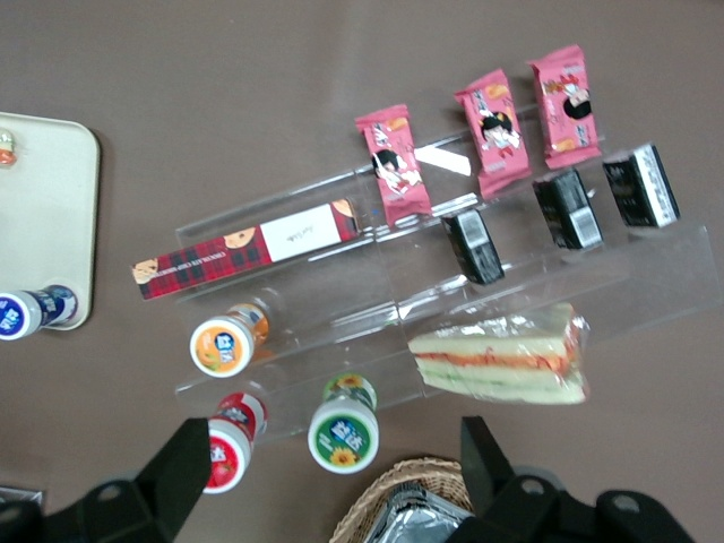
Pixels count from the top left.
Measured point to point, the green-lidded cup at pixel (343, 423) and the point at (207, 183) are 359 millimetres apart.
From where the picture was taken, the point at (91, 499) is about 95 millimetres away.
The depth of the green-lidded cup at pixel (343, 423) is 334 millimetres.
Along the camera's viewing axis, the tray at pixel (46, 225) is 555 millimetres out.
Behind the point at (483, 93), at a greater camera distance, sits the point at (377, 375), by 94 millimetres.
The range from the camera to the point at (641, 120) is 519 millimetres.
